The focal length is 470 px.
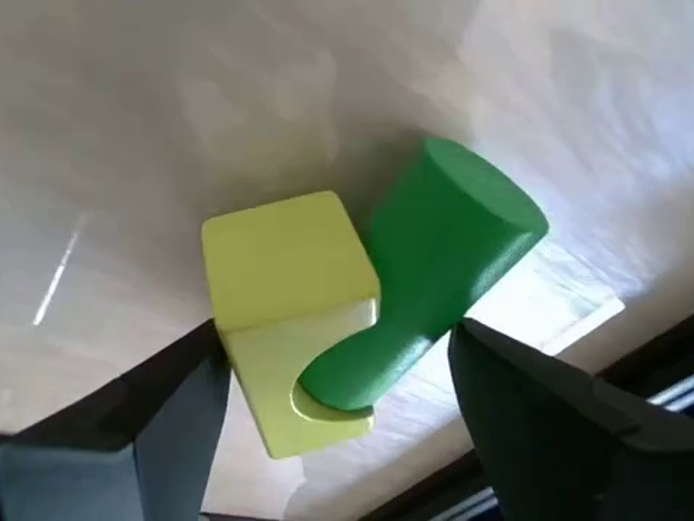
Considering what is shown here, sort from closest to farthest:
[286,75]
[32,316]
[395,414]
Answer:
[286,75] → [32,316] → [395,414]

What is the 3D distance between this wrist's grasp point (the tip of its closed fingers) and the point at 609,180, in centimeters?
7.6

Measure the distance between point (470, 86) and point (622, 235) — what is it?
0.071m

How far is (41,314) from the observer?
11.2 centimetres

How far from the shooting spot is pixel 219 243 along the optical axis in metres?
0.092

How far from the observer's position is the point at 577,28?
0.094 meters

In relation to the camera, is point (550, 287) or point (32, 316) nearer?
point (32, 316)

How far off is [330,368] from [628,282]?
104 millimetres

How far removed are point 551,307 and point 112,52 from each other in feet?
0.455

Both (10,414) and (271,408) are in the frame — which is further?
(10,414)

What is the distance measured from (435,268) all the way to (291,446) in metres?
0.059

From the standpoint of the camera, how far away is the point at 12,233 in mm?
95

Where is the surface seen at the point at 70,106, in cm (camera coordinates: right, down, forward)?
(-5.0, -2.8, 8.1)

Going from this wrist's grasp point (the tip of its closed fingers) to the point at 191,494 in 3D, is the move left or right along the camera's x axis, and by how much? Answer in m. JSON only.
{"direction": "left", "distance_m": 0.025}

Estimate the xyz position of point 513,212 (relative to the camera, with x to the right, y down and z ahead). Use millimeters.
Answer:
(31, -9, 91)

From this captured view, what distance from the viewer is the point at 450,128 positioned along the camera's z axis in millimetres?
102

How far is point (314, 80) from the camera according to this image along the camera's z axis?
0.290 ft

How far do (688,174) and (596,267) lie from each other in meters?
0.033

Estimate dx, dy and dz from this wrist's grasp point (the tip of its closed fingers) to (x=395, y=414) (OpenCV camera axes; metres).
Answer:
(0.018, 0.040, 0.072)

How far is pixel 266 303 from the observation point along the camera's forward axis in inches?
3.32

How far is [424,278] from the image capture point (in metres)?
0.092

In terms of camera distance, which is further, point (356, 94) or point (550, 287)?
point (550, 287)

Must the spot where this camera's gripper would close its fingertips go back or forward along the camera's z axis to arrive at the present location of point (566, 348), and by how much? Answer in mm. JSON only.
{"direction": "forward", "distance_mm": 63}

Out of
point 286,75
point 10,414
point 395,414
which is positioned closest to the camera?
point 286,75

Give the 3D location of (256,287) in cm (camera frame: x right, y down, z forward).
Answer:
(-1.7, 0.5, 8.6)

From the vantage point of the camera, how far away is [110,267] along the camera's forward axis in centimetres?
10.7

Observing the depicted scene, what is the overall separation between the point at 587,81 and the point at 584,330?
94 millimetres
